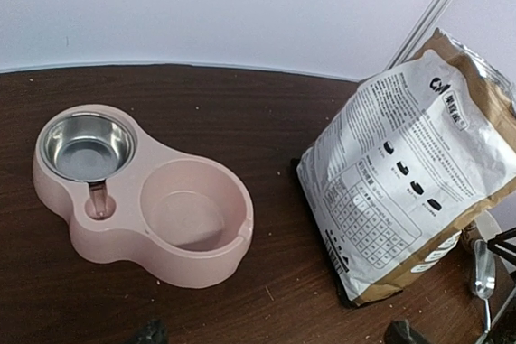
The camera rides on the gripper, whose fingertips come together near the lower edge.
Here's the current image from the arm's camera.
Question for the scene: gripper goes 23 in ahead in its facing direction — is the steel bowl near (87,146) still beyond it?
no
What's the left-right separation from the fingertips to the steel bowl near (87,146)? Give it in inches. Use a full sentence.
Measured sideways from the fingers, the position of the steel bowl near (87,146) is 9.9 in left.
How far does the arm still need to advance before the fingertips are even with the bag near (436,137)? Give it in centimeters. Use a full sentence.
Depth-wise, along the approach, the bag near (436,137) lies in front of the fingers by 21.2 cm.
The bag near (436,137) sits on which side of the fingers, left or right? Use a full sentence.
The side of the gripper that the bag near (436,137) is on is the right.
